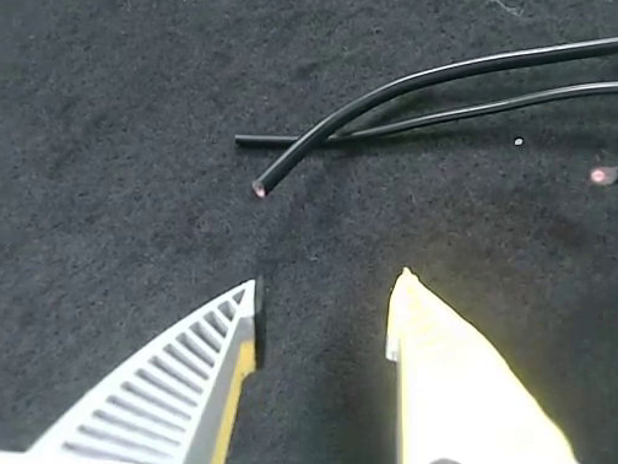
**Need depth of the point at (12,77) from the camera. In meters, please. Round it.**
0.18 meters.

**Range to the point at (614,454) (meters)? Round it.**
0.15 meters.

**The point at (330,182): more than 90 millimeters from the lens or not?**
Yes.

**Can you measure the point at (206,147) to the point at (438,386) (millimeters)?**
106 millimeters.

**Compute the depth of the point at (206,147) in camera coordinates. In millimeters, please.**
171 millimeters.

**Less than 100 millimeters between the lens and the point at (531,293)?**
No.

